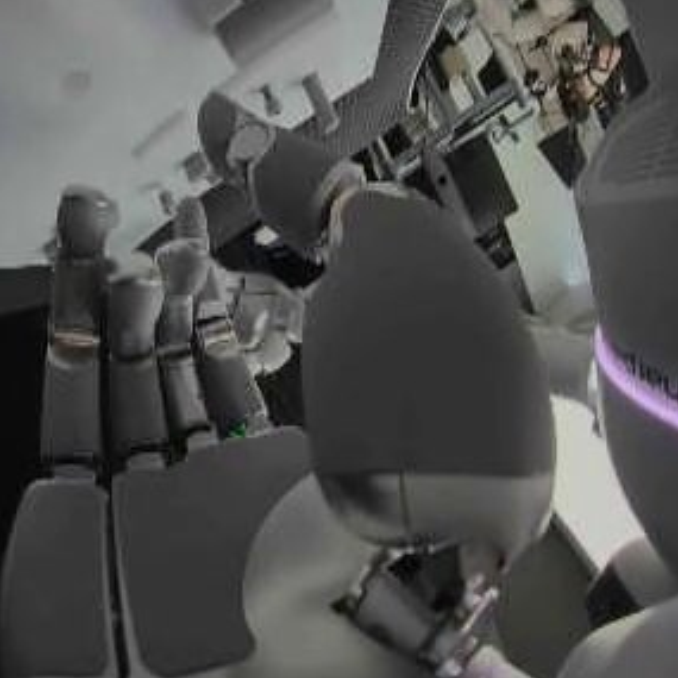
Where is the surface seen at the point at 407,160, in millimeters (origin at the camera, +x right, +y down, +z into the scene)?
(280, -529, 1132)

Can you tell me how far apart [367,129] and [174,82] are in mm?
440

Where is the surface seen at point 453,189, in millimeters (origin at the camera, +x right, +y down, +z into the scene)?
(463, -446, 1168)

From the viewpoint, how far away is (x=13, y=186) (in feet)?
0.387

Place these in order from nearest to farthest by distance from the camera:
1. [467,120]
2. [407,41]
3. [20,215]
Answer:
1. [20,215]
2. [407,41]
3. [467,120]

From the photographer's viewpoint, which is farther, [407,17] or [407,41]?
[407,41]

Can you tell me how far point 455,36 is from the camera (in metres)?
0.999

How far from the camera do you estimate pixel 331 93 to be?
29.9cm

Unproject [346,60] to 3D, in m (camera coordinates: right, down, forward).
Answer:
(0.015, -0.206, 0.252)

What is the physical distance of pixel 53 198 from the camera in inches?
6.23

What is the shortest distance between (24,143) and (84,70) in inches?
2.13

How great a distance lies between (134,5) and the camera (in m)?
0.086

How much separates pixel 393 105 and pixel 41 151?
0.517 meters

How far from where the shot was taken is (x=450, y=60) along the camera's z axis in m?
1.047

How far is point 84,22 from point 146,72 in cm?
5.2

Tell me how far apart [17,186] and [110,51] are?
0.339 ft

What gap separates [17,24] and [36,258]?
8.71 inches

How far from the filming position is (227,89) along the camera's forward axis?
18.3 centimetres

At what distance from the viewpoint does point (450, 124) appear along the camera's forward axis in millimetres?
1052

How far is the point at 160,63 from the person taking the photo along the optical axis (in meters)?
0.126

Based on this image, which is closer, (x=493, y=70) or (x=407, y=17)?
(x=407, y=17)

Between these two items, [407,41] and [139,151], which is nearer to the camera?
[139,151]

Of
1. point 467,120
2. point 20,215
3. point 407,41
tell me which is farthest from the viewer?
point 467,120
